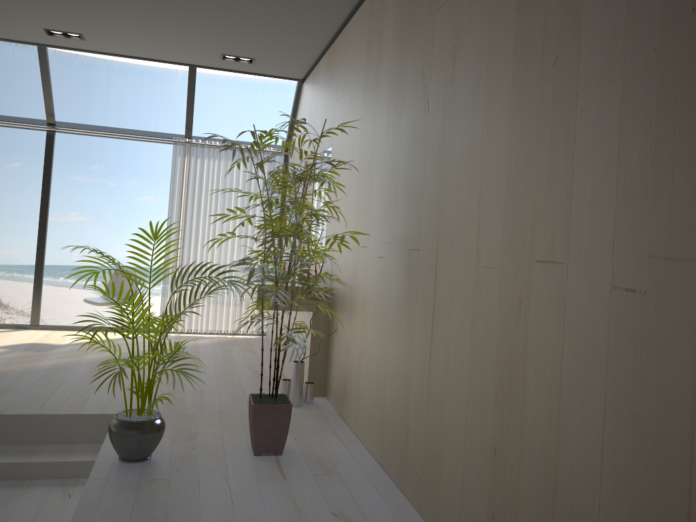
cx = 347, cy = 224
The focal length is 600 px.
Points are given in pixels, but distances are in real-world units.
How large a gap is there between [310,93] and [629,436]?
15.9 ft

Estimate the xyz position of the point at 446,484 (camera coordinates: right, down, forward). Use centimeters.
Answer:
(37, 98, 227)

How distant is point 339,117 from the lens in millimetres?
4484

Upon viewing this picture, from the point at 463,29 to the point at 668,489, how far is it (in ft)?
5.88

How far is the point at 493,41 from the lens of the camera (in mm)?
2173

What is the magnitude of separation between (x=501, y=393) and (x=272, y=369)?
3386 mm

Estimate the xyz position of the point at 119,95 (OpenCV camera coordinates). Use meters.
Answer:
(-6.09, -3.45, 16.06)

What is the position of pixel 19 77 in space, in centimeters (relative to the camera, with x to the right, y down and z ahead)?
(-819, -366, 1499)

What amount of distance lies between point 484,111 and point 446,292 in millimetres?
720

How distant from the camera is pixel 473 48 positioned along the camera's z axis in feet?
7.64

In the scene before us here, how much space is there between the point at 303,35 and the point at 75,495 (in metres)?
3.59

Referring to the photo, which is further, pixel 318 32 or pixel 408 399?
pixel 318 32

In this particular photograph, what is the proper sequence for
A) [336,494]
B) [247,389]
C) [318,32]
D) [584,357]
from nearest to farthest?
[584,357] → [336,494] → [247,389] → [318,32]

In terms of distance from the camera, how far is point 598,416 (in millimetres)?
1480

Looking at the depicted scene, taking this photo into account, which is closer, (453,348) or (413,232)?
(453,348)

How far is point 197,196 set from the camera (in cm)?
651

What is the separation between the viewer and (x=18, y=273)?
15018mm

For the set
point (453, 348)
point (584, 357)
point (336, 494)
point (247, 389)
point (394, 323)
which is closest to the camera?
point (584, 357)

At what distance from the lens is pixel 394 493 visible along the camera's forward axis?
268 cm

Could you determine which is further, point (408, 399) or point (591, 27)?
point (408, 399)

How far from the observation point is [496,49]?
2.14m

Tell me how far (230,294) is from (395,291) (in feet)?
12.7

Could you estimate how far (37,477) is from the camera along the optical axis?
3.19 meters
